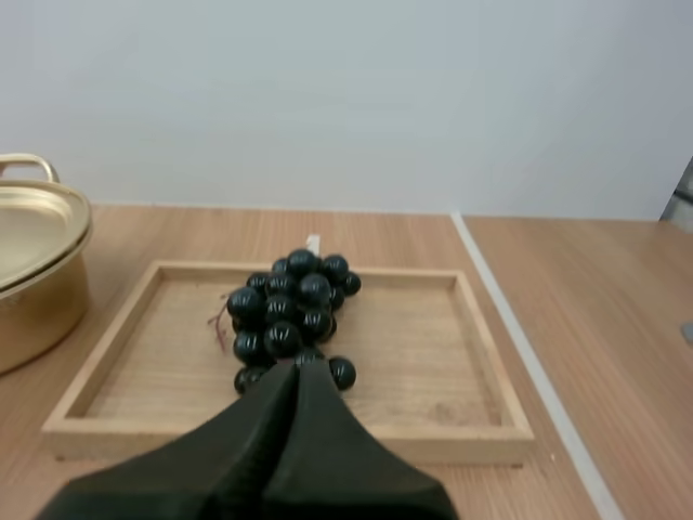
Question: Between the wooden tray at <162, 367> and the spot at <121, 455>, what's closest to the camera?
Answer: the spot at <121, 455>

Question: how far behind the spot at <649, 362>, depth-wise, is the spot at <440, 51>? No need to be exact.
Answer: 0.09 m

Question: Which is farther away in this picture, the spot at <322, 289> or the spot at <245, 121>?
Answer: the spot at <245, 121>

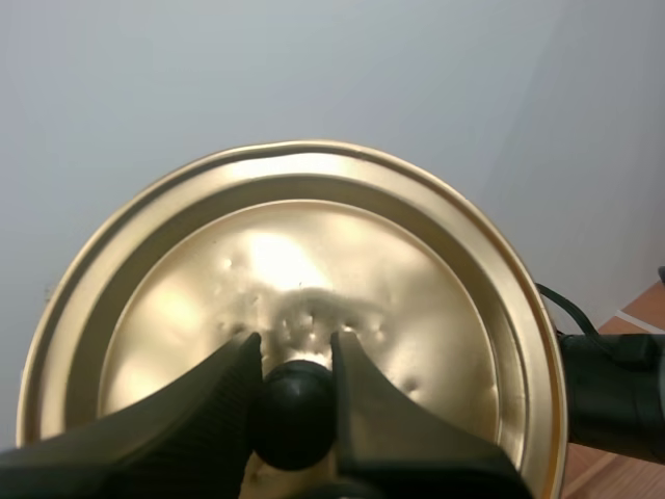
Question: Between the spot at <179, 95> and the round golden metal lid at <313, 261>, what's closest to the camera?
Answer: the round golden metal lid at <313, 261>

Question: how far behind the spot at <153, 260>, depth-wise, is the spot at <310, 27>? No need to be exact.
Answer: 0.21 m

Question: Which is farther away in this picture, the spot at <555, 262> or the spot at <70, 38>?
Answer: the spot at <555, 262>

